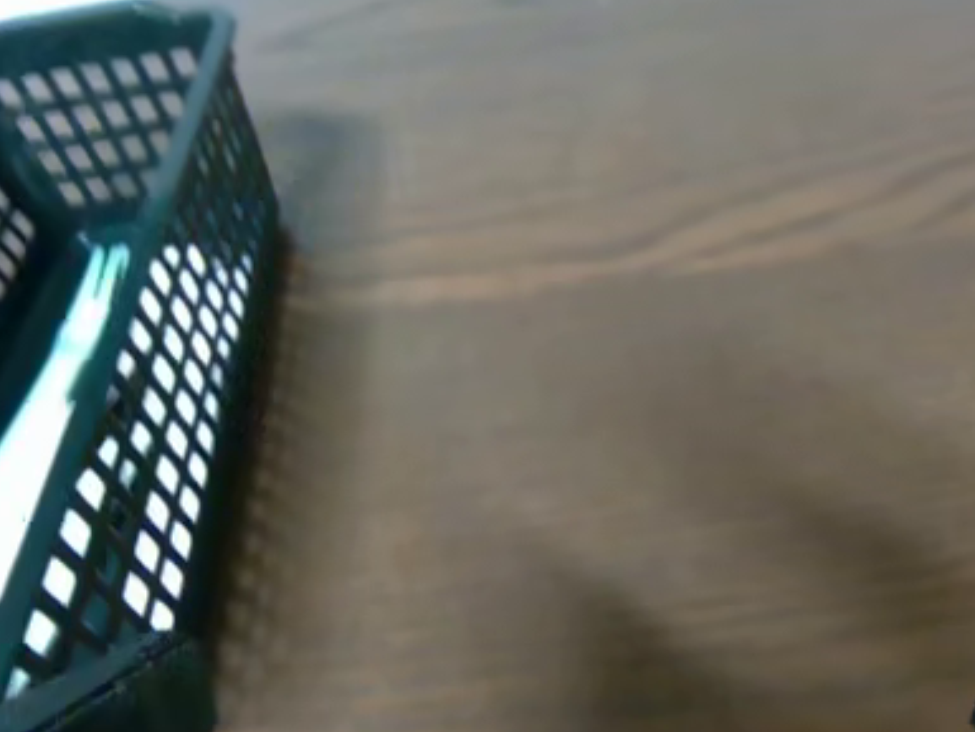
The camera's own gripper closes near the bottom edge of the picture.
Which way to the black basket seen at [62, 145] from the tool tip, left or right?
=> Left
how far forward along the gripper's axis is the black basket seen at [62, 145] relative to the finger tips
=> 27.8 cm
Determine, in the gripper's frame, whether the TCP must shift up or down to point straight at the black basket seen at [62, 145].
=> Up
